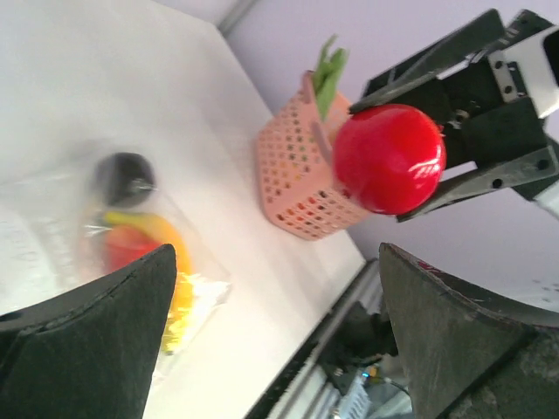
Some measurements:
<question>With x growing to the right, is centre_x minus the yellow banana's x greater than zero?</question>
<answer>yes</answer>
<question>Is it correct to say that the red fruit @ x=389, y=154 sits farther from the camera than the yellow banana?</question>
<answer>no</answer>
<question>Would the yellow banana get closer to the centre if the camera's view shifted right?</question>
<answer>no</answer>
<question>To focus on the red fruit @ x=389, y=154 instead of the yellow banana, should a photographer set the lens farther or nearer?</question>
<answer>nearer</answer>
<question>To set a cup down as far from the red fruit @ x=389, y=154 as possible, which side of the image should it go on, left or right?</question>
<answer>left</answer>
<question>Counting pixel columns from the left edge, does the red fruit @ x=389, y=154 come before the middle column?</question>
<answer>no</answer>
